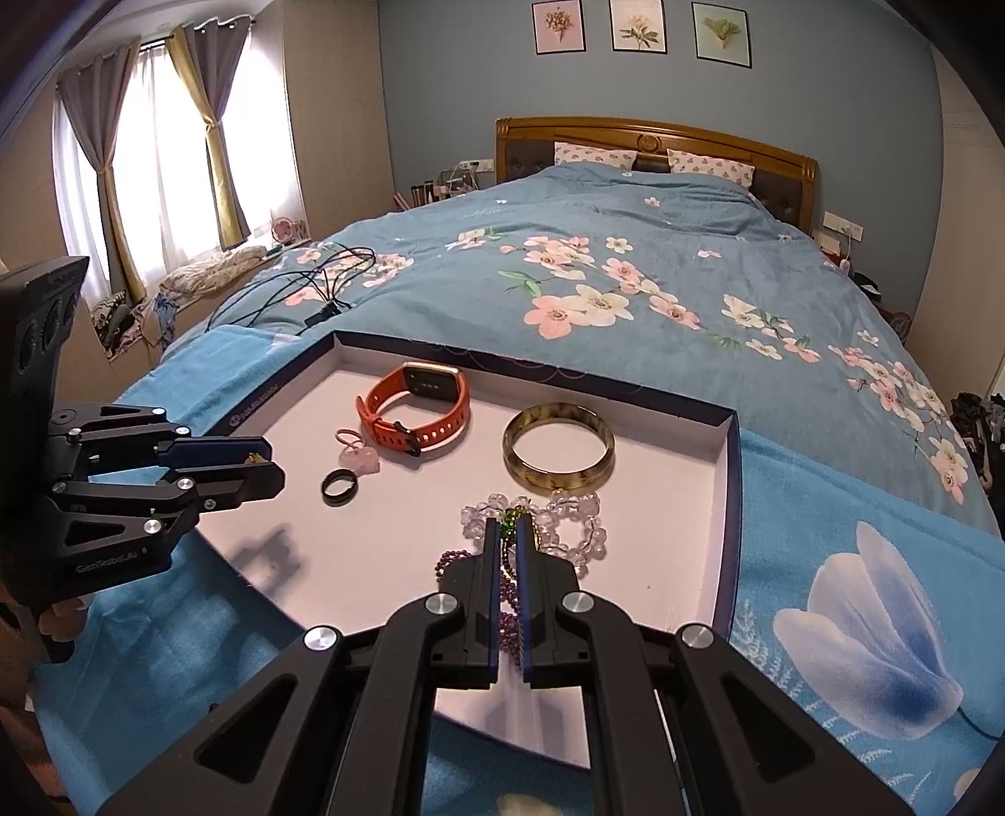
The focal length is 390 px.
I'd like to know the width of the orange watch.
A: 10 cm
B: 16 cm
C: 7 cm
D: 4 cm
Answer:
C
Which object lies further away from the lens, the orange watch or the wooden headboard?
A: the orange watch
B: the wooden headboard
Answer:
B
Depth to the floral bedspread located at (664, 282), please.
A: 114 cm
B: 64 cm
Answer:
B
